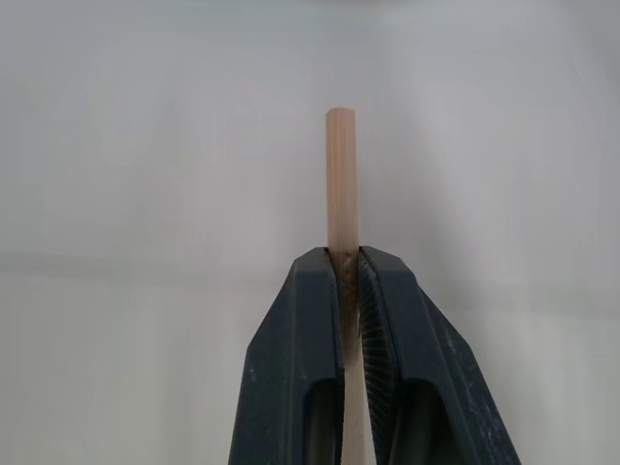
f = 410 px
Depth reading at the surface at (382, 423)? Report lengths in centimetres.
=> roughly 6.8 centimeters
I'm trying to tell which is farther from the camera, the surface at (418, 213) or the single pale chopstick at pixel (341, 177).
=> the surface at (418, 213)
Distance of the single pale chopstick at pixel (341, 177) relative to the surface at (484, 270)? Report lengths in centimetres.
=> roughly 12.8 centimeters
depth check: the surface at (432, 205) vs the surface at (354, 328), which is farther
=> the surface at (432, 205)
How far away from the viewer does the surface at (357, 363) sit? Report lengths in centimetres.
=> roughly 9.6 centimeters
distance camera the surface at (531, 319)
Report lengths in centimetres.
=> roughly 18.7 centimeters
